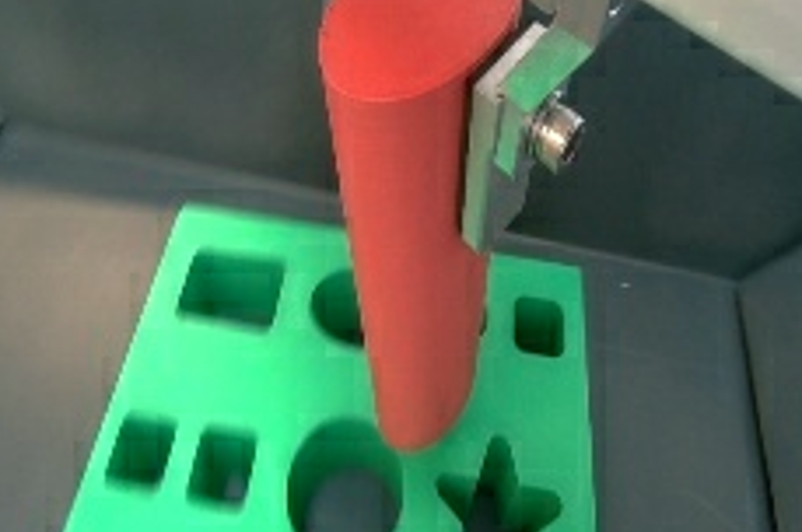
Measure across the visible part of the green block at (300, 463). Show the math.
Physical size ~ 22.7 cm
Opposite edges: (89, 463), (590, 463)
Apparent size = 590 - 89 = 501 px
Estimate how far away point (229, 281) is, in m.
0.32
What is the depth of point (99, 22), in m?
0.35
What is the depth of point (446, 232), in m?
0.13
